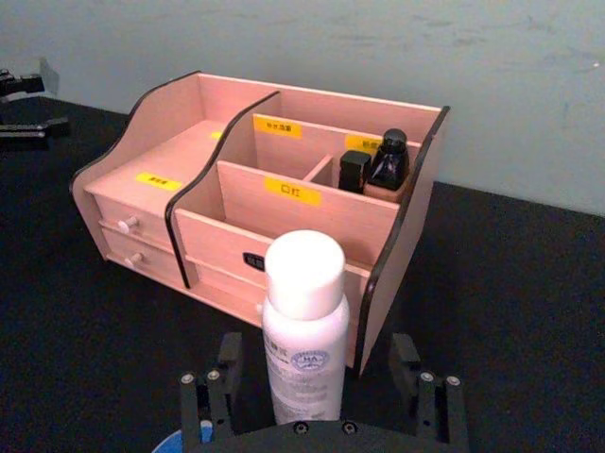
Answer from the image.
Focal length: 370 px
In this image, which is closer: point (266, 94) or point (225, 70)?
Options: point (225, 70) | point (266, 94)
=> point (266, 94)
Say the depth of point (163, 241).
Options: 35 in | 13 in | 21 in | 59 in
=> 13 in
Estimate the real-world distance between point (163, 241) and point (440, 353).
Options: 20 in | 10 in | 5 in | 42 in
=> 10 in
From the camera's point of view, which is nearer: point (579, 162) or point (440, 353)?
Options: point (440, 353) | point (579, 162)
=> point (440, 353)
